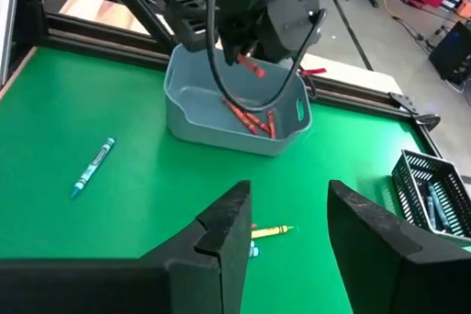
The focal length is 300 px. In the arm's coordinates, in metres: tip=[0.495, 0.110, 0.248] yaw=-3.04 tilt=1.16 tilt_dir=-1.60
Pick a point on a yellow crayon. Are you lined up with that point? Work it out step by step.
Yellow crayon: pixel (271, 230)
Where the gripper would land if lowered straight down: below the picture
Gap right in the picture ≈ 0.067 m
Gap up in the picture ≈ 0.126 m
Picture right, in the arm's axes = (cos(yaw), sin(yaw)) = (cos(-3.04), sin(-3.04)) = (-0.995, -0.101)
Picture up, in the arm's axes = (-sin(yaw), cos(yaw)) = (0.101, -0.995)
Move = gap right * picture right + gap up * picture up = 0.067 * (-0.995, -0.101) + 0.126 * (0.101, -0.995) = (-0.054, -0.132) m
Target = tip + move = (0.495, 0.110) + (-0.054, -0.132) = (0.441, -0.022) m
Length of the move = sqrt((-0.054)^2 + (-0.132)^2) = 0.143 m
Lined up (within 0.02 m)? 0.143 >= 0.02, so no
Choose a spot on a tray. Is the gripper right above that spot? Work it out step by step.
Tray: pixel (196, 112)
Where the gripper would land if lowered straight down: below the picture
Gap right in the picture ≈ -0.058 m
Gap up in the picture ≈ 0.302 m
Picture right, in the arm's axes = (cos(yaw), sin(yaw)) = (cos(-3.04), sin(-3.04)) = (-0.995, -0.101)
Picture up, in the arm's axes = (-sin(yaw), cos(yaw)) = (0.101, -0.995)
Move = gap right * picture right + gap up * picture up = -0.058 * (-0.995, -0.101) + 0.302 * (0.101, -0.995) = (0.088, -0.295) m
Target = tip + move = (0.495, 0.110) + (0.088, -0.295) = (0.583, -0.185) m
Length of the move = sqrt(0.088^2 + (-0.295)^2) = 0.308 m
Lined up (within 0.02 m)? 0.308 >= 0.02, so no
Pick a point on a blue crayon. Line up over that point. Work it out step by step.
Blue crayon: pixel (92, 167)
Where the gripper would land if lowered straight down: below the picture
Gap right in the picture ≈ -0.154 m
Gap up in the picture ≈ 0.161 m
Picture right, in the arm's axes = (cos(yaw), sin(yaw)) = (cos(-3.04), sin(-3.04)) = (-0.995, -0.101)
Picture up, in the arm's axes = (-sin(yaw), cos(yaw)) = (0.101, -0.995)
Move = gap right * picture right + gap up * picture up = -0.154 * (-0.995, -0.101) + 0.161 * (0.101, -0.995) = (0.169, -0.145) m
Target = tip + move = (0.495, 0.110) + (0.169, -0.145) = (0.664, -0.035) m
Length of the move = sqrt(0.169^2 + (-0.145)^2) = 0.223 m
Already lined up (within 0.02 m)? 0.223 >= 0.02, so no
